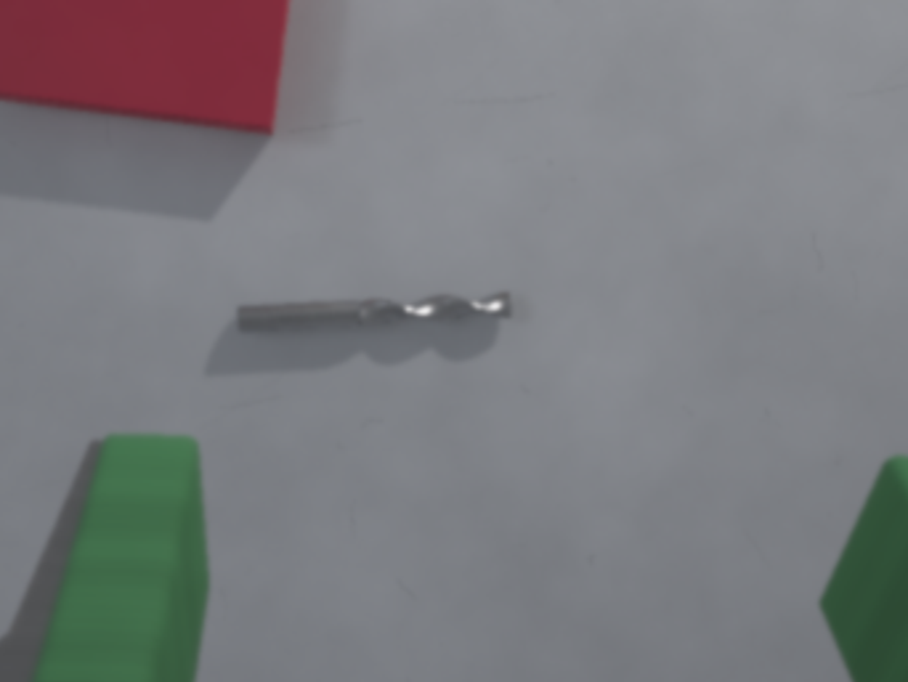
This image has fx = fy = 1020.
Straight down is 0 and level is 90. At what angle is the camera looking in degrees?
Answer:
8°
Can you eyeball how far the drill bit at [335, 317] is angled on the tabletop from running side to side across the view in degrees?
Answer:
3°
